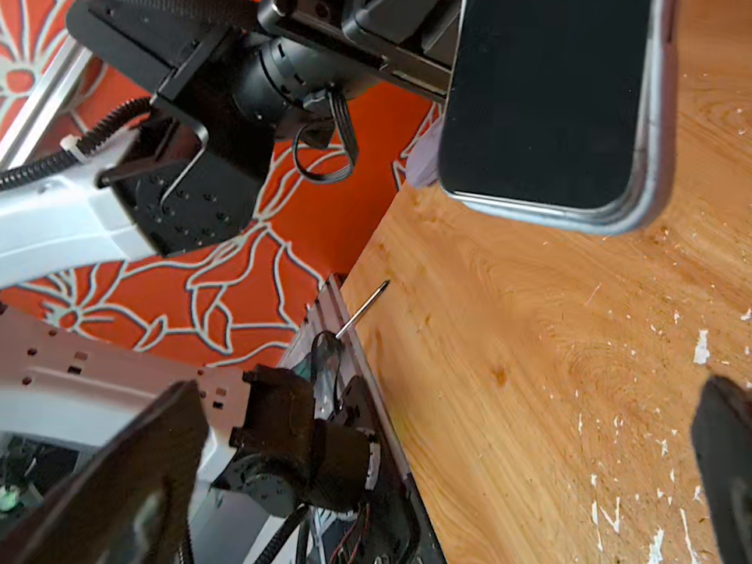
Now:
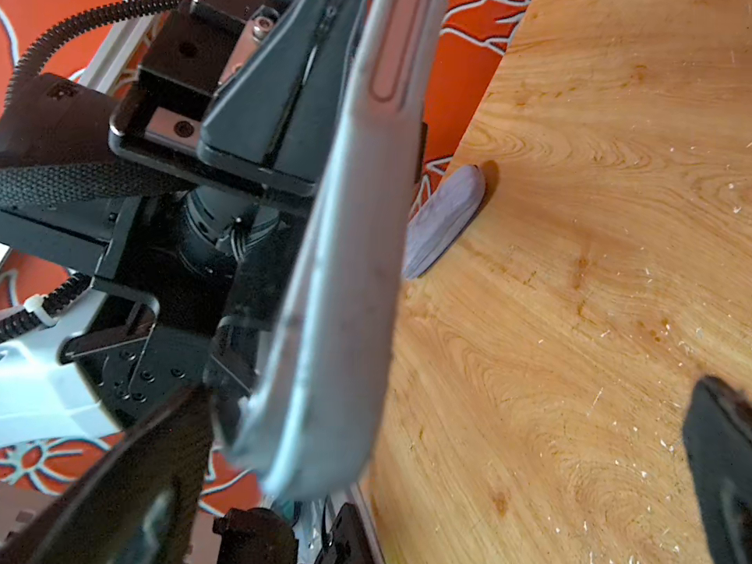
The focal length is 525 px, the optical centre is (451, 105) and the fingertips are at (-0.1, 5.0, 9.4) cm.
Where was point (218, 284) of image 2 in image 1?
[261, 128]
